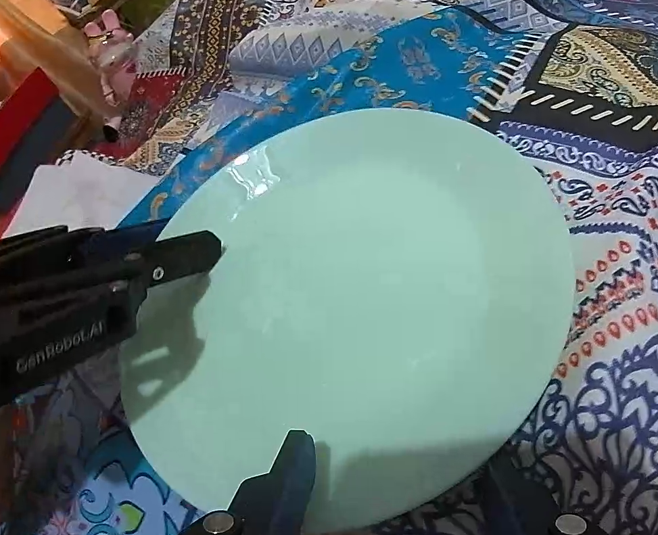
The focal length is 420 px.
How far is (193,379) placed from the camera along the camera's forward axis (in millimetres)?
149

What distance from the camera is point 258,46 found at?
360 mm

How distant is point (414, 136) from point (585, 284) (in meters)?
0.092

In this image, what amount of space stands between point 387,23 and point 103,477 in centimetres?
38.3

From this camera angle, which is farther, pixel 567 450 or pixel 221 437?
pixel 221 437

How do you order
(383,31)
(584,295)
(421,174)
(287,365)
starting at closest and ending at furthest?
1. (584,295)
2. (287,365)
3. (421,174)
4. (383,31)

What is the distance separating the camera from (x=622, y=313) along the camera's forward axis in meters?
0.101

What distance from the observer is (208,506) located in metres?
0.114

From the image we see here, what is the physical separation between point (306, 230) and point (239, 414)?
7.7cm

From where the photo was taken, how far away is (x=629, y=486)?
0.243ft

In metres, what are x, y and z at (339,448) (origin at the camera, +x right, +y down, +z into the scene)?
(0.002, 0.053, 0.115)

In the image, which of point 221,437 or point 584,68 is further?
point 584,68

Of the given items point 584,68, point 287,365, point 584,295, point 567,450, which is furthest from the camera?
point 584,68

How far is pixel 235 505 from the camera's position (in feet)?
0.262

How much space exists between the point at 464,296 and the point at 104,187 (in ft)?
1.673

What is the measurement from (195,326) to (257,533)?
0.106m

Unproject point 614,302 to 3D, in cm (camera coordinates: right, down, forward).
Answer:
(8.5, 0.7, 10.4)

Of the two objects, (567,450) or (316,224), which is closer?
(567,450)

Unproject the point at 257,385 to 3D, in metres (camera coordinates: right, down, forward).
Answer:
(-0.025, 0.040, 0.139)

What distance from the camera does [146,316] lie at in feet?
0.570

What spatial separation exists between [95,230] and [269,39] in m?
0.267

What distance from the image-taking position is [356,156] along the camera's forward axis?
179mm

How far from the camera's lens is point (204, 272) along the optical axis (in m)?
0.180
